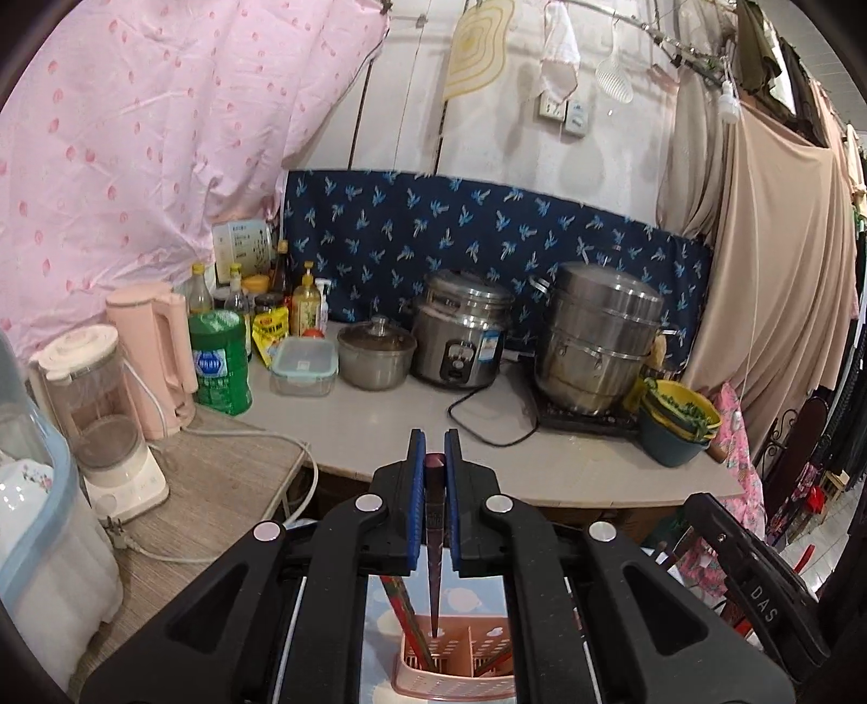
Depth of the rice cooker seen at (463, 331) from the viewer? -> 74.4 cm.
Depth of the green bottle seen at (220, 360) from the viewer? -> 50.3 cm.
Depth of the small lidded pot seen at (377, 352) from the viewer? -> 72.0 cm.
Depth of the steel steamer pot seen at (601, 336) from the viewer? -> 63.8 cm.
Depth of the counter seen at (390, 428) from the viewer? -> 64.5 cm.
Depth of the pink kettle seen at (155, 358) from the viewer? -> 37.4 cm.
